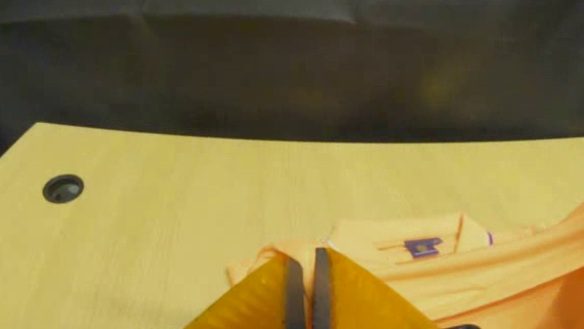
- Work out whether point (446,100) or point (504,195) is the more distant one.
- point (446,100)
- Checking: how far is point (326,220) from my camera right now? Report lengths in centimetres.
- ~35.9 centimetres
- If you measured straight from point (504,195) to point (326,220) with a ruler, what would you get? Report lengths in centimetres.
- ~26.2 centimetres
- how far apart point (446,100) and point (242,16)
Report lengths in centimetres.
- ~35.9 centimetres
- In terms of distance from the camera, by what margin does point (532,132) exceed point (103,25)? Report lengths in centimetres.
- ~14.2 centimetres
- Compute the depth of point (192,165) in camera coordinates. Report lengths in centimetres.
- ~41.2 centimetres
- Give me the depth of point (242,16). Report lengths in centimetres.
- ~40.3 centimetres
